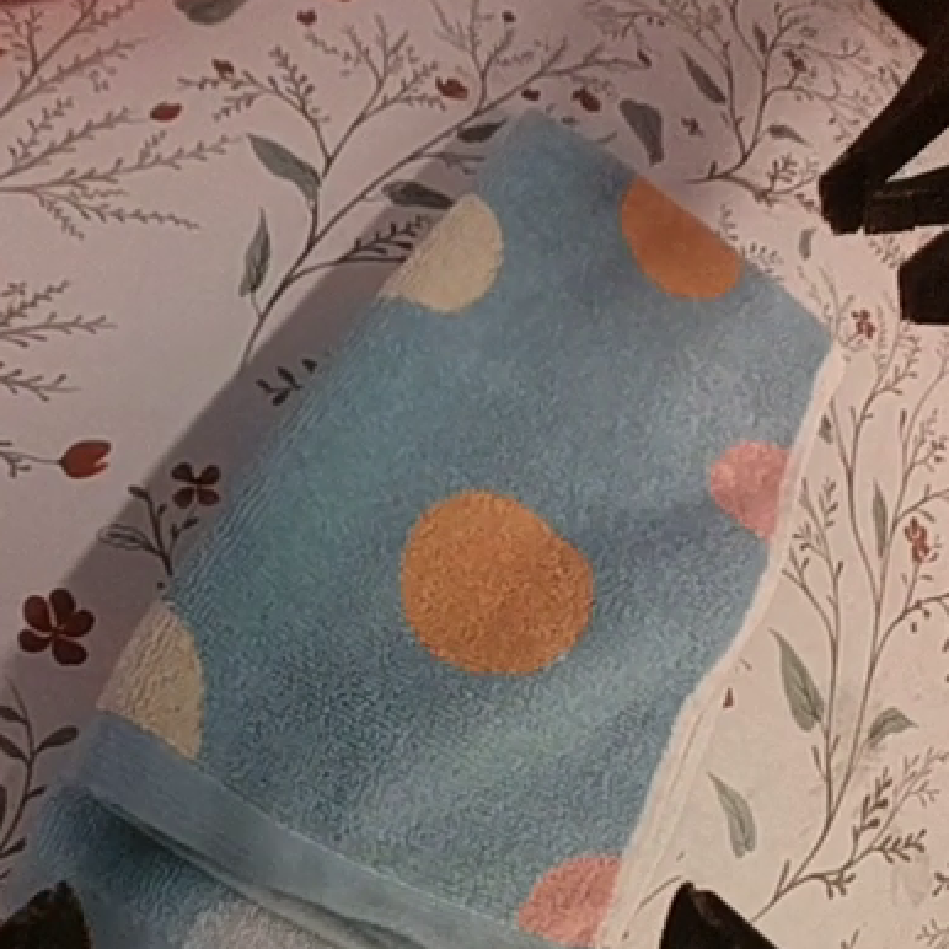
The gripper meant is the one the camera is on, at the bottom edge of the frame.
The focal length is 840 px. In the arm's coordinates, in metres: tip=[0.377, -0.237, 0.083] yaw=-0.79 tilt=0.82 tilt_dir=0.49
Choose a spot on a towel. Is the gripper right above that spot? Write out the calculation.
Towel: at (340, 824)
Going straight down, the gripper lands at: (282, 885)
Gap right in the picture ≈ 0.011 m
Gap up in the picture ≈ 0.013 m
Picture right, in the arm's axes = (cos(yaw), sin(yaw)) = (cos(-0.79), sin(-0.79)) = (0.704, -0.710)
Picture up, in the arm's axes = (-sin(yaw), cos(yaw)) = (0.710, 0.704)
Move = gap right × picture right + gap up × picture up = 0.011 × (0.704, -0.710) + 0.013 × (0.710, 0.704) = (0.017, 0.001) m
New position = tip + move = (0.377, -0.237) + (0.017, 0.001) = (0.394, -0.236) m
Length of the move = √(0.017² + 0.001²) = 0.017 m
Lined up (within 0.02 m)? 0.017 < 0.02, so yes
